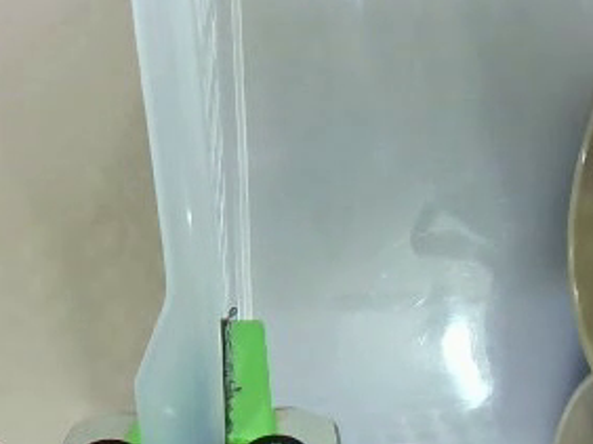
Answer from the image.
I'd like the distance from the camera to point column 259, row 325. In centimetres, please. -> roughly 13.8 centimetres
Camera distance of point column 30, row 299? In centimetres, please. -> roughly 19.2 centimetres
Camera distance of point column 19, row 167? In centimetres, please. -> roughly 17.5 centimetres
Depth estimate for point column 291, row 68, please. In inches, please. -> roughly 6.6 inches
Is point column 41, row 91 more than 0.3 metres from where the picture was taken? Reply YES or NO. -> NO
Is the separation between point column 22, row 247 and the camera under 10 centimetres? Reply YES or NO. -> NO
